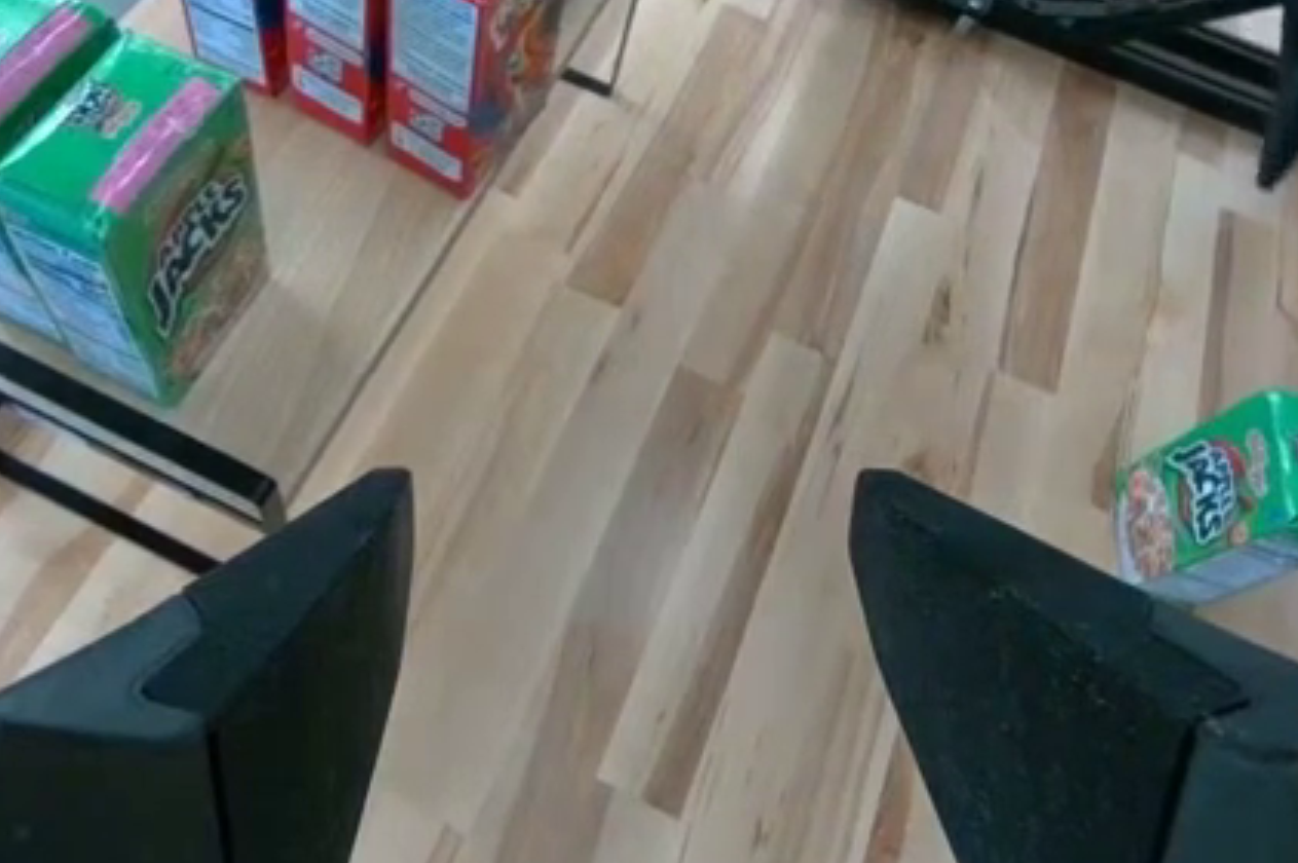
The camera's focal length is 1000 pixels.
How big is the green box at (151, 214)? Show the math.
True size ≈ 9.2 cm
Opposite edges: (56, 314), (244, 118)
Apparent size = √((244 - 56)² + (314 - 118)²) = 272 px
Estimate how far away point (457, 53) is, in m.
0.374
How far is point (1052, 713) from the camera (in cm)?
7.1
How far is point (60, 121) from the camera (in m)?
0.294
